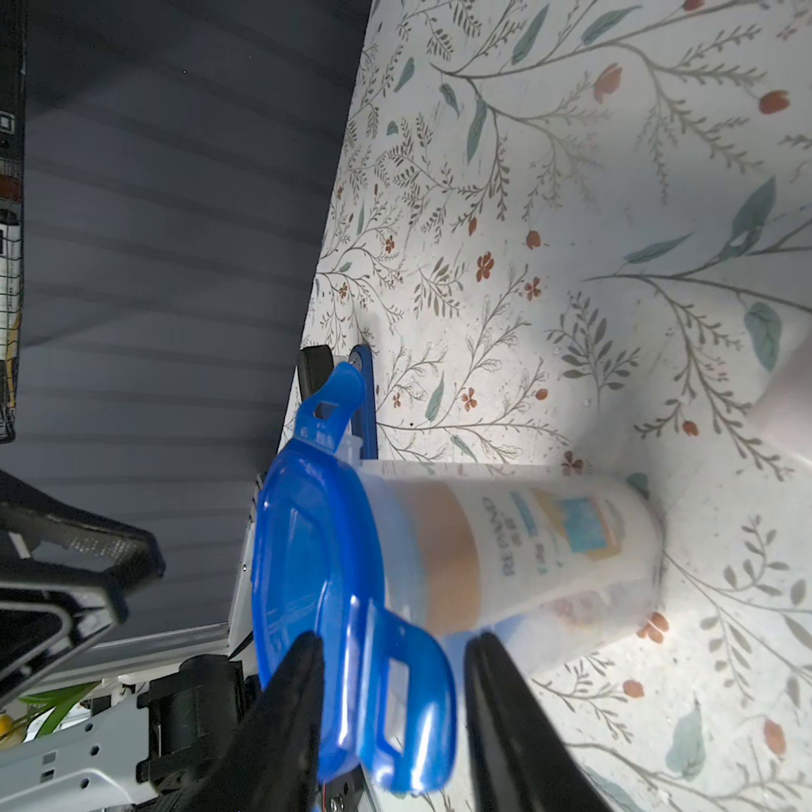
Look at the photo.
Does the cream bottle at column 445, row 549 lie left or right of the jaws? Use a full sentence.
With the gripper as reference, the cream bottle at column 445, row 549 sits to the right.
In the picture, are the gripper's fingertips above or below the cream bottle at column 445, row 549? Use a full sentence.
The gripper's fingertips appear below the cream bottle at column 445, row 549 in the picture.
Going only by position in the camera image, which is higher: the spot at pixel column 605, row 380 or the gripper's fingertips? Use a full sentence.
The spot at pixel column 605, row 380 is higher in the camera image.
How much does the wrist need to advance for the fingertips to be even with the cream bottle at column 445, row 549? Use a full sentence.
Moving straight along its axis, the tool tip reaches the level of the cream bottle at column 445, row 549 after 32 millimetres.
